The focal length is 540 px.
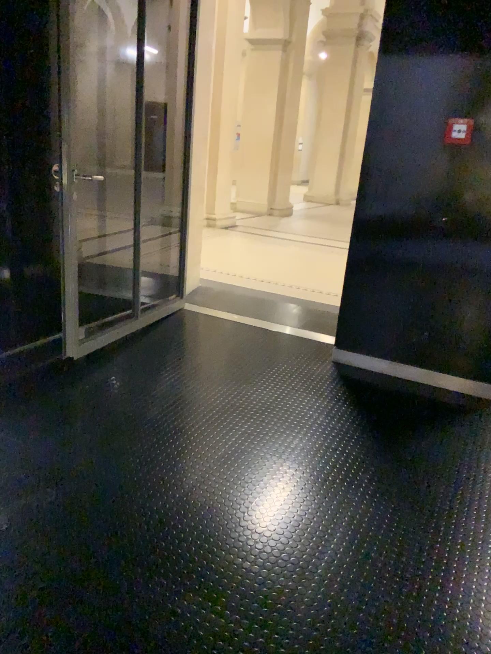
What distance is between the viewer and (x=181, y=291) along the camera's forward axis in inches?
171

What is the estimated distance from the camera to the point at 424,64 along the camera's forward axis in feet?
9.63

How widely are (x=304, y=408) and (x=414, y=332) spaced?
0.88 meters

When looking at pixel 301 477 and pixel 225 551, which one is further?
pixel 301 477

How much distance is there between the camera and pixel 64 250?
2.99 meters

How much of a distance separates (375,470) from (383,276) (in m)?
1.29

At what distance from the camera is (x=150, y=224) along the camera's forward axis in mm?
3680

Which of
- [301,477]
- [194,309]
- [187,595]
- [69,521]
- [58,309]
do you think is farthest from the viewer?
[194,309]

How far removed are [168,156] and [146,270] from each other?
85 cm

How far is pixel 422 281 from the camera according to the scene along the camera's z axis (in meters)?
3.21

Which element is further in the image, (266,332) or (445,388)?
(266,332)

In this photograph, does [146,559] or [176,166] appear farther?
[176,166]

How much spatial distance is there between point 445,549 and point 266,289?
3168 mm

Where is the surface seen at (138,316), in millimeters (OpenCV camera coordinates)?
(-735, -21, 3760)

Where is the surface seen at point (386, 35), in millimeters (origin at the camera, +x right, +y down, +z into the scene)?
(779, -1563, 2992)

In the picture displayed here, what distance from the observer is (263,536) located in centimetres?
204

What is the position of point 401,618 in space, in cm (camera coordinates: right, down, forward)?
(50, 96, 174)

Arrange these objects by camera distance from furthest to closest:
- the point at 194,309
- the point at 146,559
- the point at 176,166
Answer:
the point at 194,309 > the point at 176,166 > the point at 146,559

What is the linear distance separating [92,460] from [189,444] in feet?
1.47

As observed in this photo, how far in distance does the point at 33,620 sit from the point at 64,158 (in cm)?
217

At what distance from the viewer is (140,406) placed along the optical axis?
113 inches

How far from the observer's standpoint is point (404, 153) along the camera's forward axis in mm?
3088

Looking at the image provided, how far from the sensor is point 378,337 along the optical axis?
344 centimetres
